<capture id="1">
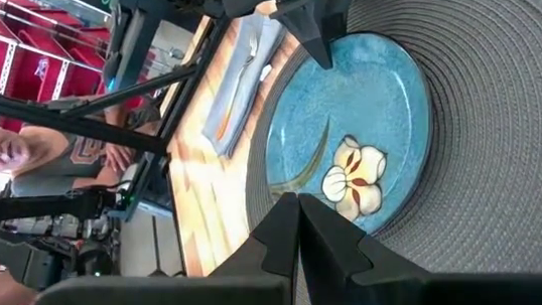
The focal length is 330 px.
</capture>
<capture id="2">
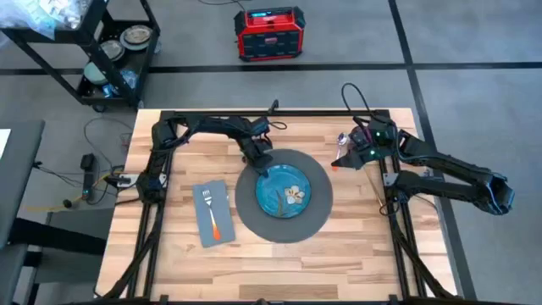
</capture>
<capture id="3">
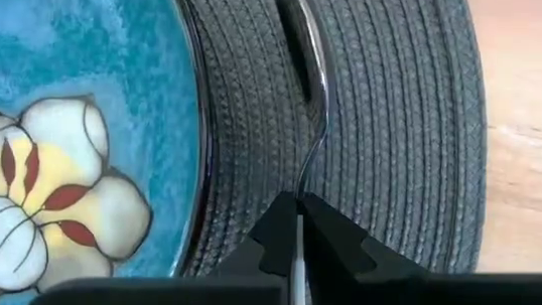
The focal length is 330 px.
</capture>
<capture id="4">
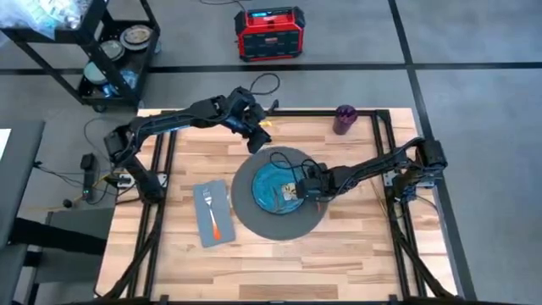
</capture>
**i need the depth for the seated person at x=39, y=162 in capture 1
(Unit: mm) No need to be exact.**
1161mm.

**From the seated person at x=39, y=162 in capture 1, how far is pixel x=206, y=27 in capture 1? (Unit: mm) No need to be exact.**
872mm.

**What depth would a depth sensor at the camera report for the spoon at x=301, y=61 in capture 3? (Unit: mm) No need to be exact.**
109mm.

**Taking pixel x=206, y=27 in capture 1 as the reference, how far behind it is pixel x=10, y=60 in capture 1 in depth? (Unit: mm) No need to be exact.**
1580mm.

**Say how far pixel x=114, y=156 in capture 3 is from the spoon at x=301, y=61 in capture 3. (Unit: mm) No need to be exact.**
74mm.

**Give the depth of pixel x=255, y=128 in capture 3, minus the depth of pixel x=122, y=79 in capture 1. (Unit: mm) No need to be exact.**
-921mm.

